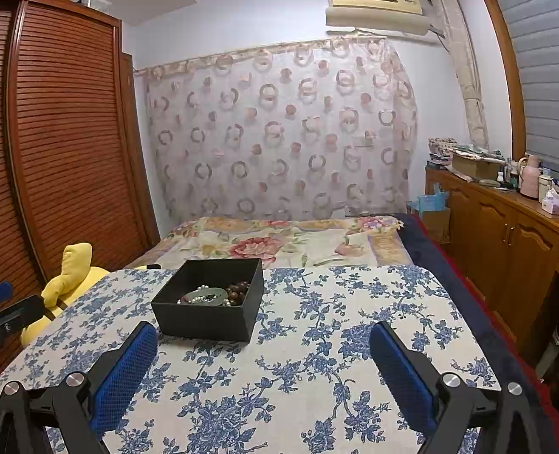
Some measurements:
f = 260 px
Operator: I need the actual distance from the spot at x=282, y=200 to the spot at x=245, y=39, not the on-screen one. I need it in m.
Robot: 1.49
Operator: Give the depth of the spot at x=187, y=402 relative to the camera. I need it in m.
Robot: 0.21
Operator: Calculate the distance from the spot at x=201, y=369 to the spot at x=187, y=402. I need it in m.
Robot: 0.05
